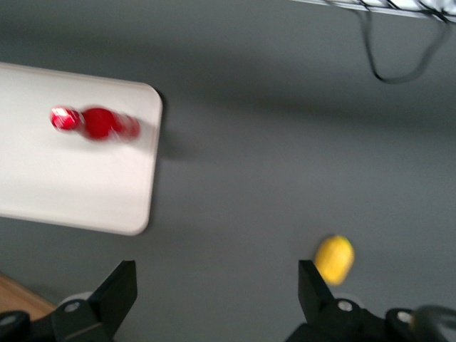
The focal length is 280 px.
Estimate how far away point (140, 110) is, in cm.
48.2
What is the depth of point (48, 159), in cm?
48.6
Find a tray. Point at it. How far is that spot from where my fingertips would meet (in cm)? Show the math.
Where the fingertips would meet: pixel (213, 265), depth ≈ 15.5 cm
Tray: pixel (72, 185), depth ≈ 49.0 cm
Ahead = object depth - fingertip depth = 49.0 - 15.5 = 33.5 cm
Right of the fingertips ≈ -27.6 cm
Down from the fingertips ≈ -2.8 cm
Distance = √(ahead² + right² + down²) = √(33.5² + (-27.6)² + (-2.8)²) = 43.5 cm
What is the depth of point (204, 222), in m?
0.50
